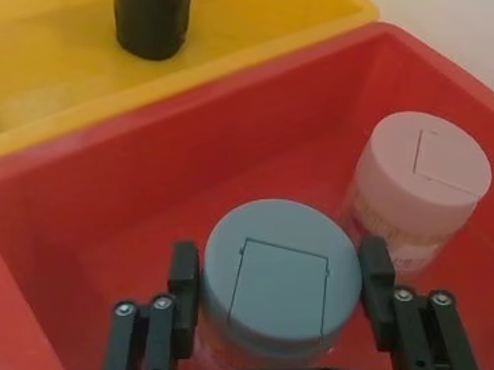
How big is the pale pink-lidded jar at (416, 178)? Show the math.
Real span ≈ 5.5 cm
Opposite edges: (368, 230), (462, 130)
Span in the image = √((462 - 368)² + (230 - 130)²) = 137 px
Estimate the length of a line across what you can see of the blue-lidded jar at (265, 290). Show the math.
Real span ≈ 4.7 cm
Opposite edges: (202, 284), (358, 300)
Span in the image = √((358 - 202)² + (300 - 284)²) = 157 px
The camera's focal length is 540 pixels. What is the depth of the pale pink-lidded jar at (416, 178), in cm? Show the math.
Distance = focal length · real span / span in the image = 540 · 5.5 / 137 = 21.7 cm
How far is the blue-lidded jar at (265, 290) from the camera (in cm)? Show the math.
Distance = focal length · real span / span in the image = 540 · 4.7 / 157 = 16.2 cm
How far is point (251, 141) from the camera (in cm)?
27.0
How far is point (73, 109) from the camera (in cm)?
20.7
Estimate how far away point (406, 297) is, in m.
0.150
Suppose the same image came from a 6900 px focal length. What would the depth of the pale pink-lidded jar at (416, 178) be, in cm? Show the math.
Distance = focal length · real span / span in the image = 6900 · 5.5 / 137 = 277.0 cm
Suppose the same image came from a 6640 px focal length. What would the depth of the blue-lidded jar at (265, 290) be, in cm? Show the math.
Distance = focal length · real span / span in the image = 6640 · 4.7 / 157 = 198.8 cm
